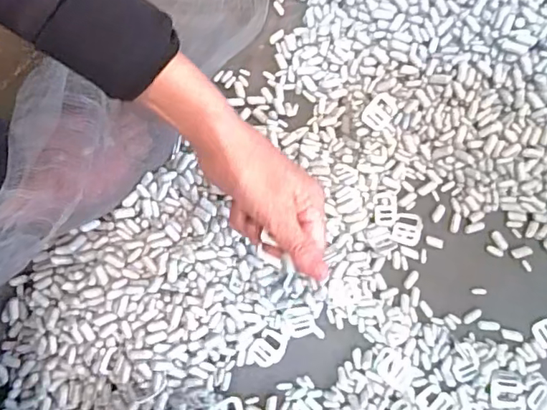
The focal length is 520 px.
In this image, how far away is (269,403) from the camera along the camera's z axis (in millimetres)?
475

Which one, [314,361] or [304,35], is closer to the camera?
[314,361]

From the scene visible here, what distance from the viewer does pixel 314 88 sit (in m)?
0.529

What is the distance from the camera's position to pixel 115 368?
461 millimetres

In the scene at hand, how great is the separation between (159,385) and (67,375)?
8.9 centimetres

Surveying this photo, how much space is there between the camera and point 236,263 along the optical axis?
471mm

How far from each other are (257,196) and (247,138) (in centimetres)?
3.9

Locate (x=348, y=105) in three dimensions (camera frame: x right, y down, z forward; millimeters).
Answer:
(75, -100, 525)

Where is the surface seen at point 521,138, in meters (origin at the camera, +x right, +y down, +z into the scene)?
(0.231, -0.062, 0.490)

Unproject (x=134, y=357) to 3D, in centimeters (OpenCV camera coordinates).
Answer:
(-12.1, 13.3, 45.1)

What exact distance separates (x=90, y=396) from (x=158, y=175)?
0.208 meters

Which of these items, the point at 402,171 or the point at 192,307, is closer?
the point at 192,307

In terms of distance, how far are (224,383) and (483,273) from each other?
268 millimetres

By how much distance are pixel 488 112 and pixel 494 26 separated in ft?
0.252

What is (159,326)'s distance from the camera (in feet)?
1.502

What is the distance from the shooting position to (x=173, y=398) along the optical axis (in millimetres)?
457

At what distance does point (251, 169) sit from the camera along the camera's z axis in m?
0.335

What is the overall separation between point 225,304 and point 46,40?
267 millimetres

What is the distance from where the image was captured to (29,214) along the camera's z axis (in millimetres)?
395

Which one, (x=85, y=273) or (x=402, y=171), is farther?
(x=402, y=171)

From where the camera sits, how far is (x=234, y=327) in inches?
18.87
